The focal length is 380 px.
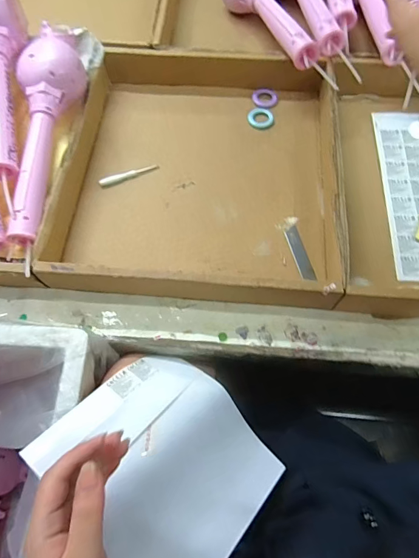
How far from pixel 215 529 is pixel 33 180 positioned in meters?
0.442

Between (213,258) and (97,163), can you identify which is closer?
(213,258)

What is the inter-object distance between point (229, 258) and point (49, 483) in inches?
11.95

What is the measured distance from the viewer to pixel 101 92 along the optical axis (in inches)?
23.03

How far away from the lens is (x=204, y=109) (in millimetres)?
589

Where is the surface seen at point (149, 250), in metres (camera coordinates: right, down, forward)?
(-0.076, -0.037, 0.486)

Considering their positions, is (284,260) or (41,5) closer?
(284,260)

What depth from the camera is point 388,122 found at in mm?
565

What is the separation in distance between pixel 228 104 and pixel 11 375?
0.488m

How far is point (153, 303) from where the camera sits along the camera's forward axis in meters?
0.462

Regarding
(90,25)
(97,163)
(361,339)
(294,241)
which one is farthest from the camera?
(90,25)

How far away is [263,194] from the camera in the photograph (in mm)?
523

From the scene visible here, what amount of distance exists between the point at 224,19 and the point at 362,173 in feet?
1.262

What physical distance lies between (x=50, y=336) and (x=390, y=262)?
1.350 ft

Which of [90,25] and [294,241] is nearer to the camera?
[294,241]

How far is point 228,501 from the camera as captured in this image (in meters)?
0.403

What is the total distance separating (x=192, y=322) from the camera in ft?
1.490

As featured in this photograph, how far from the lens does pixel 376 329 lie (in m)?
0.450

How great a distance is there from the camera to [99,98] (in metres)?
0.582

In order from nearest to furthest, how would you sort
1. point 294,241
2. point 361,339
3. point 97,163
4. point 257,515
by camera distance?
point 257,515, point 361,339, point 294,241, point 97,163

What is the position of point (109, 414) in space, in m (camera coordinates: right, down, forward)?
(-0.100, 0.136, 0.383)

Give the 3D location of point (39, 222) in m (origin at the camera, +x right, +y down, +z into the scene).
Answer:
(-0.202, -0.067, 0.453)

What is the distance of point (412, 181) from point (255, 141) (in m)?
0.225
